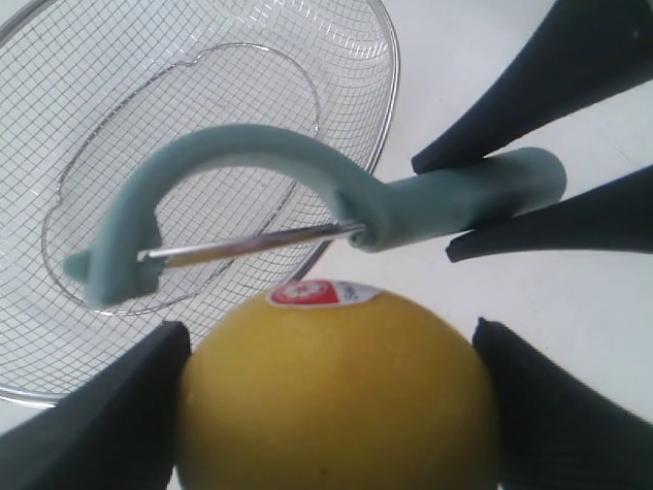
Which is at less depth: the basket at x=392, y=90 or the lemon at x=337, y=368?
lemon
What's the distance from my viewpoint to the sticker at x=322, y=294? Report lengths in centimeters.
10
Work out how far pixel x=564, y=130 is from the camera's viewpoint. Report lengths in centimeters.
38
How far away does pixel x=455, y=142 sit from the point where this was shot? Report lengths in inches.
6
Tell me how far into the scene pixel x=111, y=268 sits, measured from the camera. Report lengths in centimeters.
11
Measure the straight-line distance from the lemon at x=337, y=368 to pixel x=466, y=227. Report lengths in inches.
3
